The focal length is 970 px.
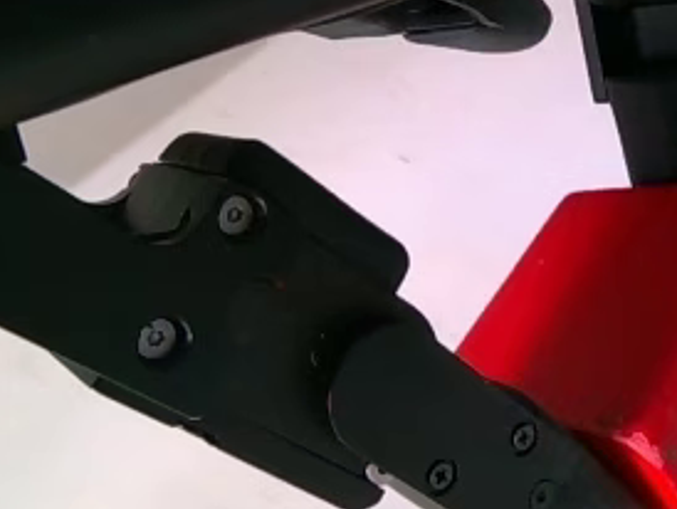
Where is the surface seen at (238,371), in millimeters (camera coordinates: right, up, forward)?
(-9, -10, 91)

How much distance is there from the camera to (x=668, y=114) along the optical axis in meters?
0.137

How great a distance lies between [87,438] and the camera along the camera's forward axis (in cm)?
36.3

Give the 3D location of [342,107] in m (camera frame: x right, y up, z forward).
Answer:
(0.002, 0.072, 0.473)

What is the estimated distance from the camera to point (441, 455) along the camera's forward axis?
99 mm

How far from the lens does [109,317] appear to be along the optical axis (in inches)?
3.33

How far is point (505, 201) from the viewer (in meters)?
0.321

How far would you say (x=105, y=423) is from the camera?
1.193ft

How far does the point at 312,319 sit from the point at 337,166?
12.96 inches

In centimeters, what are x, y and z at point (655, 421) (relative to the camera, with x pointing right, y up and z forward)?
(3.6, -1.9, 11.0)

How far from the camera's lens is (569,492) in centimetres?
10.6

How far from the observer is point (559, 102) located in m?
0.352

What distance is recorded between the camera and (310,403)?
3.73 inches
